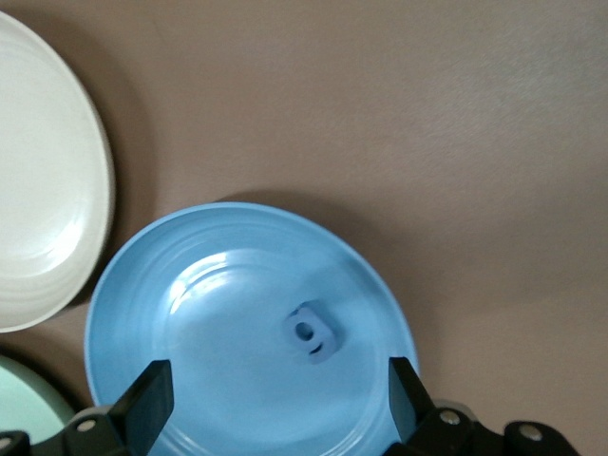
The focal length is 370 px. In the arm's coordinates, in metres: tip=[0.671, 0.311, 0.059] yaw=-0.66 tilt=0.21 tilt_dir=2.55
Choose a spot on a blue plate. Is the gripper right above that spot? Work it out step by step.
Blue plate: at (275, 323)
Spot straight below the gripper: (304, 320)
Error right in the image ~ -0.019 m
Error up in the image ~ -0.005 m
Image right, in the arm's axes = (cos(yaw), sin(yaw)) = (cos(-0.66), sin(-0.66)) = (0.790, -0.613)
Image up, in the arm's axes = (-sin(yaw), cos(yaw)) = (0.613, 0.790)
Move = error right * image right + error up * image up = -0.019 * (0.790, -0.613) + (-0.005) * (0.613, 0.790) = (-0.018, 0.008) m
Target = tip + move = (0.671, 0.311) + (-0.018, 0.008) = (0.653, 0.319) m
Length of the move = sqrt((-0.018)**2 + 0.008**2) = 0.01970 m
Lined up (within 0.02 m)? 0.01970 < 0.02, so yes
